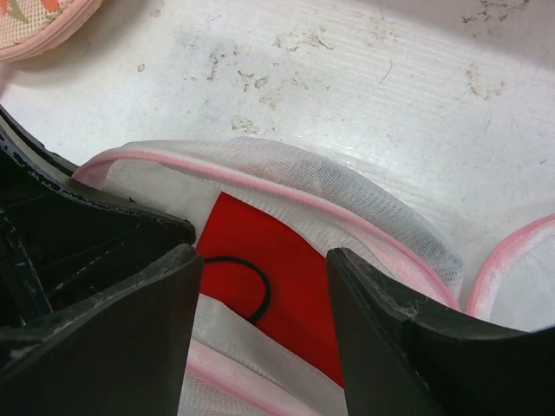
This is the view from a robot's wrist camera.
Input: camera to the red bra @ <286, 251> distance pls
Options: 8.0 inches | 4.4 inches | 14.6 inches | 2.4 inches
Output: 8.0 inches
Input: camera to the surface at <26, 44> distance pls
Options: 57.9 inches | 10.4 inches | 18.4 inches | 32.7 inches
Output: 10.4 inches
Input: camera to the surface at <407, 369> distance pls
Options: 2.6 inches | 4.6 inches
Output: 2.6 inches
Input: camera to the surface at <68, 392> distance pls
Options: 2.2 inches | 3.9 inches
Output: 2.2 inches
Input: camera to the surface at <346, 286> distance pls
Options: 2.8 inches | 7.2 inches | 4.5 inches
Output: 4.5 inches
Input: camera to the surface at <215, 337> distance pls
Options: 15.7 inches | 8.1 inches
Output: 8.1 inches
